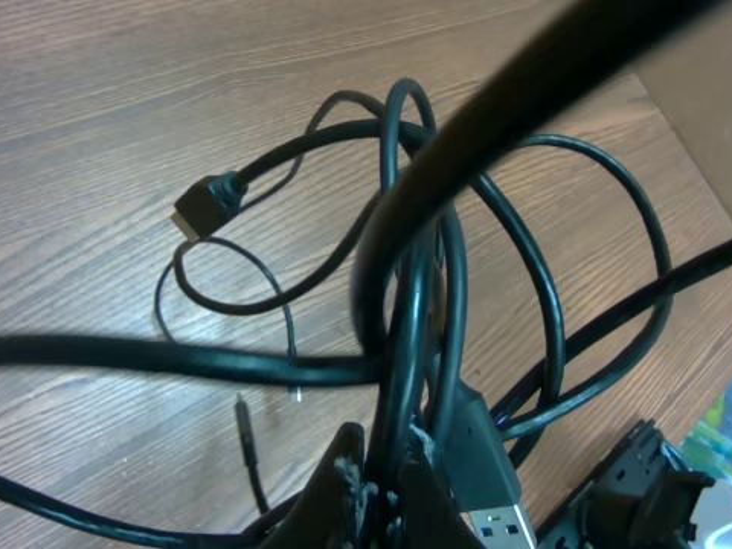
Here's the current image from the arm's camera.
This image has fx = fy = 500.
**what is distance of point [729, 412] to the camera
I need it in cm.**
The camera is 96.9 cm from point [729, 412].

**Give me the depth of point [578, 256]. I need it in cm.**
It's about 64.7 cm away.

**Along the viewing direction, how far away is point [186, 138]? I need it in cm.**
Looks like 50.8 cm.

**At what distance from the camera does point [2, 142] appear? I need it in cm.**
Approximately 44.7 cm.

